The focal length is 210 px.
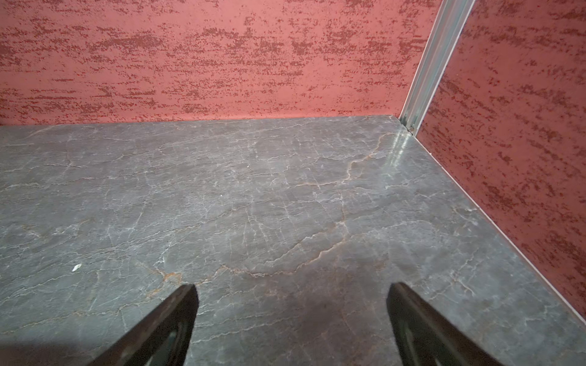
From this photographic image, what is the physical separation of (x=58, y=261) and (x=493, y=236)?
46.0 centimetres

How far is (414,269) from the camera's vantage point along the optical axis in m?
0.204

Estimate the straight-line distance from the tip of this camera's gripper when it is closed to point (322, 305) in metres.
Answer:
0.104

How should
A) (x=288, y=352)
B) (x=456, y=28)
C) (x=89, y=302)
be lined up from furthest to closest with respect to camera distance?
(x=456, y=28) > (x=89, y=302) > (x=288, y=352)

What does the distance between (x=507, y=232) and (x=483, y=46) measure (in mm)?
259

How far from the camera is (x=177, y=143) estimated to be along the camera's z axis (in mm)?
354

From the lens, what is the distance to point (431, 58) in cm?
38.4

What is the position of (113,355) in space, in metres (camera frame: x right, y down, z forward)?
(-0.050, 0.047, 0.059)

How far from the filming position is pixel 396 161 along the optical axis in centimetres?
32.4

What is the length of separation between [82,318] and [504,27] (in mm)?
570

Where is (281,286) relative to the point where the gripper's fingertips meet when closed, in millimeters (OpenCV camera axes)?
(-8, 42, 96)

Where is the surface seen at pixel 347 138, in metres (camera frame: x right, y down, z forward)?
(0.104, -0.068, 0.369)

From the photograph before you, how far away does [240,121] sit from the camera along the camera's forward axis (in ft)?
1.340

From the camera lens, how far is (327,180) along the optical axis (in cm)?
29.2

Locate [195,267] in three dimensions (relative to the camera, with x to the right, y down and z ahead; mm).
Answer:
(-93, 81, 203)

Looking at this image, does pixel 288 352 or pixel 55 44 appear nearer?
pixel 288 352

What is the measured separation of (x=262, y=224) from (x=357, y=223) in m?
0.112

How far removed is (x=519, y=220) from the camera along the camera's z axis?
27.0cm

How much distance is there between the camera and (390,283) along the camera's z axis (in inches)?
7.64

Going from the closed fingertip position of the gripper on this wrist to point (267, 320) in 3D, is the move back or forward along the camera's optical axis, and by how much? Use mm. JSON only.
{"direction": "forward", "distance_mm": 77}

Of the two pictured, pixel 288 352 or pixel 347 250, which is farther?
pixel 347 250

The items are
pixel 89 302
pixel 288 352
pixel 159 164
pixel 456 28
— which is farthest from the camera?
pixel 456 28

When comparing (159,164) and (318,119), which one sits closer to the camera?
(159,164)

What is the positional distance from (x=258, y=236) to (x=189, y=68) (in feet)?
1.090

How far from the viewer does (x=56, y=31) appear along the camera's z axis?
1.104 ft

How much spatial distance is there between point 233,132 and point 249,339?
30.5cm

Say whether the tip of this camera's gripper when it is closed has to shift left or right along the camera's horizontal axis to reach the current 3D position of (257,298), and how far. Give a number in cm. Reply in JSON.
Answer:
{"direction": "left", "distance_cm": 2.9}
